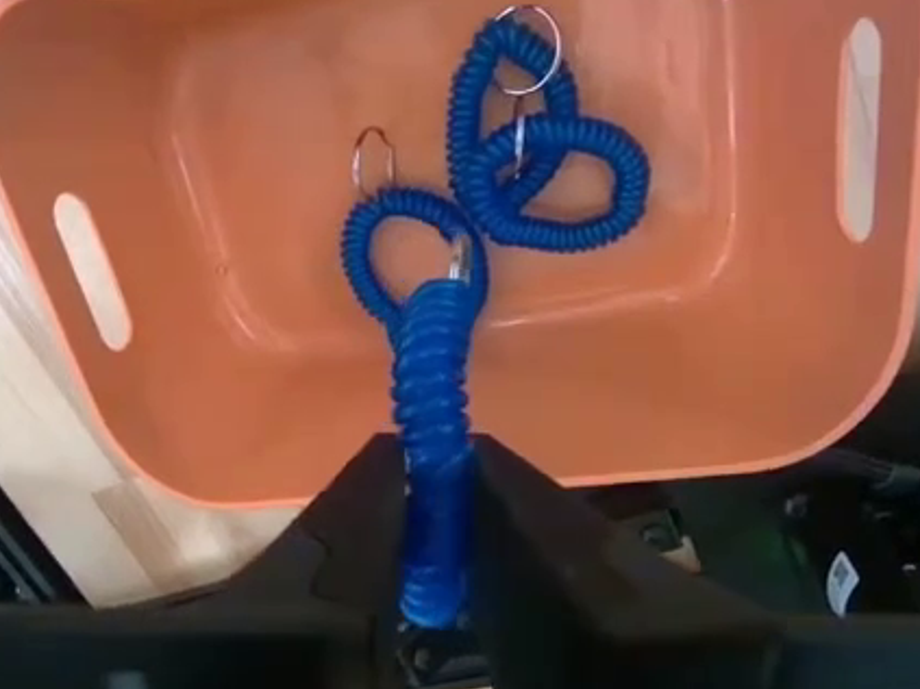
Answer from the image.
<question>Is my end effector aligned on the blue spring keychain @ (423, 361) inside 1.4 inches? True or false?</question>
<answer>true</answer>
